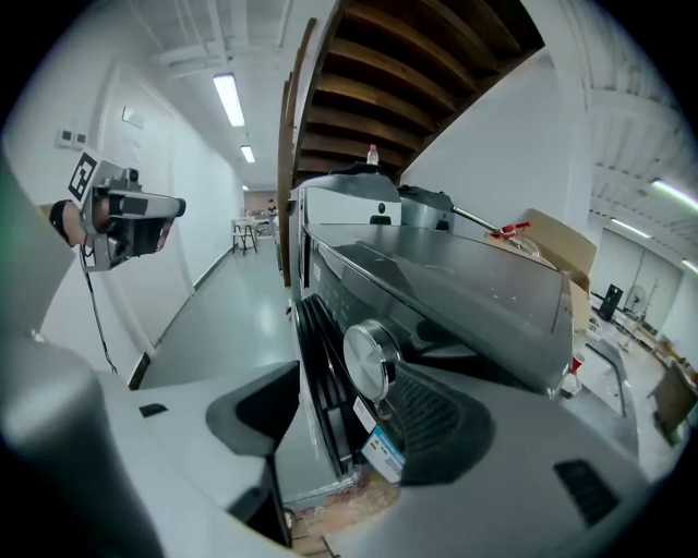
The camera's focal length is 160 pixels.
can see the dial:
yes
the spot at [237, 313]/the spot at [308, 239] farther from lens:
the spot at [237, 313]
